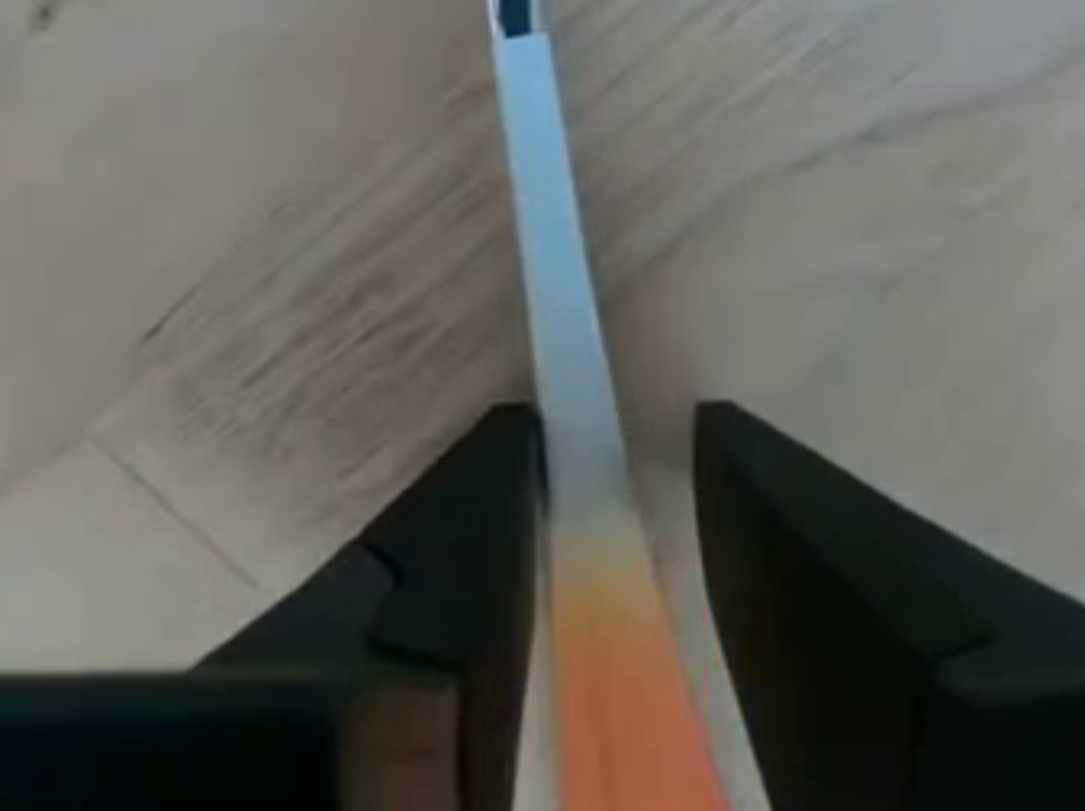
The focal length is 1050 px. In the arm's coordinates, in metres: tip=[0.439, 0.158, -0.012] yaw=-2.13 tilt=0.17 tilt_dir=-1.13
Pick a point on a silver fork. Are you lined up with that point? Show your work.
Silver fork: at (635, 757)
Going straight down, the gripper lands at: (600, 436)
Error right in the image ≈ 0.001 m
Error up in the image ≈ -0.028 m
Image right, in the arm's axes = (cos(yaw), sin(yaw)) = (cos(-2.13), sin(-2.13)) = (-0.531, -0.848)
Image up, in the arm's axes = (-sin(yaw), cos(yaw)) = (0.848, -0.531)
Move = error right × image right + error up × image up = 0.001 × (-0.531, -0.848) + (-0.028) × (0.848, -0.531) = (-0.024, 0.014) m
Target = tip + move = (0.439, 0.158) + (-0.024, 0.014) = (0.415, 0.172) m
Distance to move = √((-0.024)² + 0.014²) = 0.028 m
Lined up (within 0.02 m)? 0.028 ≥ 0.02, so no
